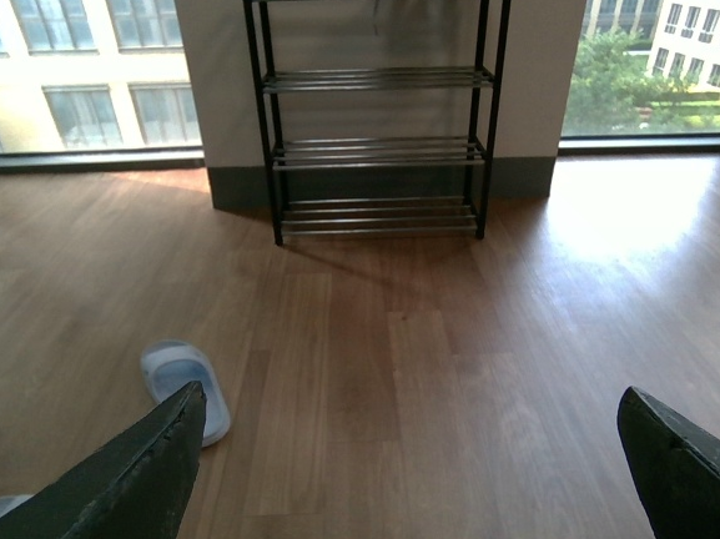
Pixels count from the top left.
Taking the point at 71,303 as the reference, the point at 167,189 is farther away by 21.7 inches.
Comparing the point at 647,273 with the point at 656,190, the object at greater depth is the point at 656,190.
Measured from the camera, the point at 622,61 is 61.6 inches away.
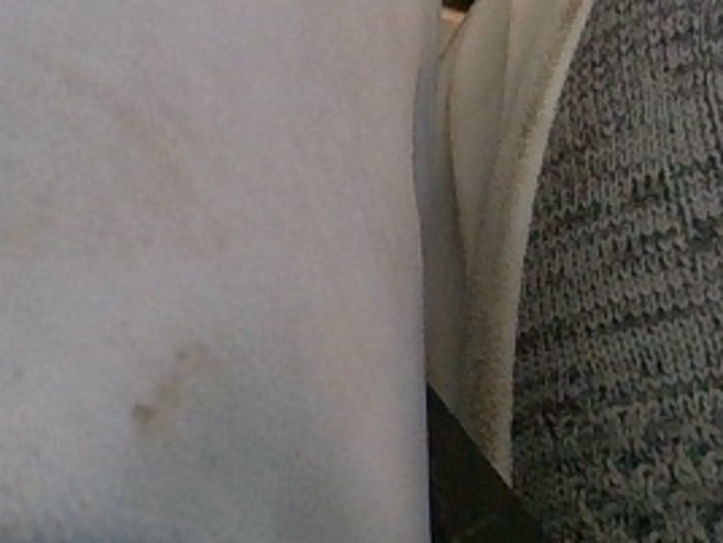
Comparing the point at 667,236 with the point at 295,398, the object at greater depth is the point at 667,236.
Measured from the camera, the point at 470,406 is 4.0 inches away.
